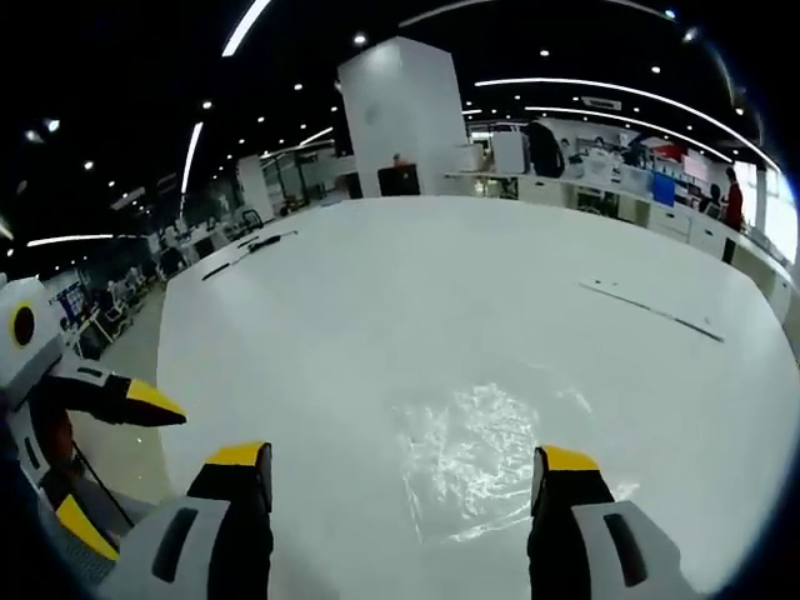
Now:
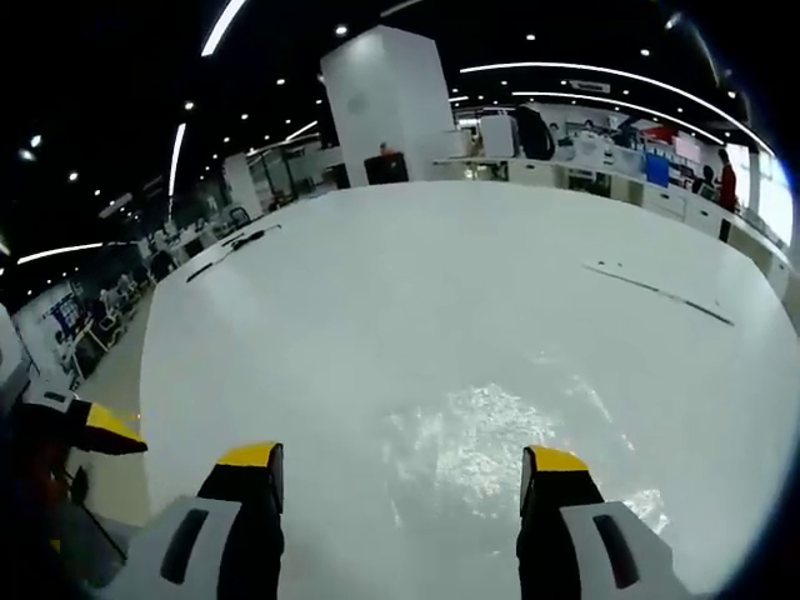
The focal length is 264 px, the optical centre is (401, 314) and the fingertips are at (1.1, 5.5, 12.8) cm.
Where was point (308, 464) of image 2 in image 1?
[314, 456]
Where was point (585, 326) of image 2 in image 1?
[578, 338]
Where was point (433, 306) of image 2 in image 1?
[441, 315]
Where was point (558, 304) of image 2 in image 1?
[554, 317]
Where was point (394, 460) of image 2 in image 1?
[402, 452]
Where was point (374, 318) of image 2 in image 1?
[387, 323]
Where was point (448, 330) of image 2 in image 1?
[454, 337]
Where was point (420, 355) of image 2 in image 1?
[428, 358]
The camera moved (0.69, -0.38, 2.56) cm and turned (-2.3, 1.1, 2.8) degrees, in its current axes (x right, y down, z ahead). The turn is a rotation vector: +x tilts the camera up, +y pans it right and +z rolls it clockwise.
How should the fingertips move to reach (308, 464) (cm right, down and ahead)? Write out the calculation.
In image 1: (314, 456)
Lens distortion: too large to triangulate
Depth by eye: about 17.1 cm
Right of the camera: about -7.3 cm
Down from the camera: about 11.6 cm
From the fingertips = (right, down, depth) - fingertips = (-7.3, 11.6, 17.1) - (1.1, 5.5, 12.8) = (-8.4, 6.1, 4.3) cm
Would closing now pinch that exact spot? no
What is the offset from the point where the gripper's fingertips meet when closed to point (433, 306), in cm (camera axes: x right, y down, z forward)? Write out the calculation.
In image 1: (441, 315)
Lens distortion: small
With the camera's turn undone = (441, 315) rotated by (2.3, -1.1, -2.8) degrees = (436, 303)
Parallax in x = 436 - 433 = 3 px, too small to triangulate
Depth by eye: about 30.5 cm
Right of the camera = (x - centre x) * depth / focal length = (433 - 401) * 30.5 / 264 = 3.7 cm
Down from the camera = (y - centre y) * depth / focal length = (306 - 314) * 30.5 / 264 = -0.9 cm
From the fingertips = (right, down, depth) - fingertips = (3.7, -0.9, 30.5) - (1.1, 5.5, 12.8) = (2.6, -6.4, 17.7) cm
Would closing now pinch that exact spot? no
